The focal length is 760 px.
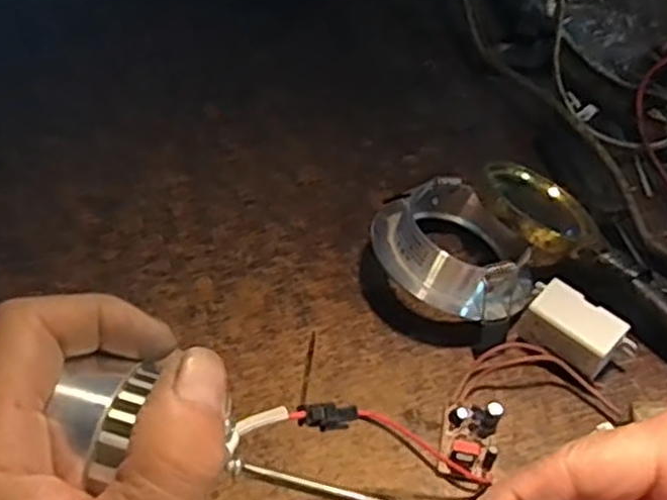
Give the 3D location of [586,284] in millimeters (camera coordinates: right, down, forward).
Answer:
(127, 17, 380)

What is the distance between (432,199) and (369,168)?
59 millimetres

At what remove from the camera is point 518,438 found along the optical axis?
1.081ft

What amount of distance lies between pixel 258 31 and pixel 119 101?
0.108 metres

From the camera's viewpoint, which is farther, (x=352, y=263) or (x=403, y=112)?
(x=403, y=112)

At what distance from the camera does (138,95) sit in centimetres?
47.3

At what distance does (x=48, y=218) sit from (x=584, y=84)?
1.088 feet

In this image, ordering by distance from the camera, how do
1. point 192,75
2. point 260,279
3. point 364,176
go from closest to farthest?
point 260,279
point 364,176
point 192,75

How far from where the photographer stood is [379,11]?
0.531m

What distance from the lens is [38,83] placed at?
48.3 centimetres

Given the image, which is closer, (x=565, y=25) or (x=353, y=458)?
(x=353, y=458)

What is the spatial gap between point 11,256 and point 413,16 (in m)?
0.307

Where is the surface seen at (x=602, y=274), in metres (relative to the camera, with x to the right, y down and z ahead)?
(0.132, 0.012, 0.371)

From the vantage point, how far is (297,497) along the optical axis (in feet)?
1.014

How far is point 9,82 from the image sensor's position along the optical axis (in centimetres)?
48.4

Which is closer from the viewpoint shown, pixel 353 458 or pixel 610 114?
pixel 353 458

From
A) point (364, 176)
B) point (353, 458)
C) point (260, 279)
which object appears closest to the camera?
point (353, 458)

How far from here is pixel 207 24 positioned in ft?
1.745

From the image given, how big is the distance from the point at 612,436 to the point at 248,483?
0.152m

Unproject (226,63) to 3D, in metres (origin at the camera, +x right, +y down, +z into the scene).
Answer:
(-0.068, -0.119, 0.495)

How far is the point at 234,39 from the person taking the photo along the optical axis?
1.691 ft

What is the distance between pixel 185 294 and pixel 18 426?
188mm

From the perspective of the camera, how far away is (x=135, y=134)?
0.449 metres
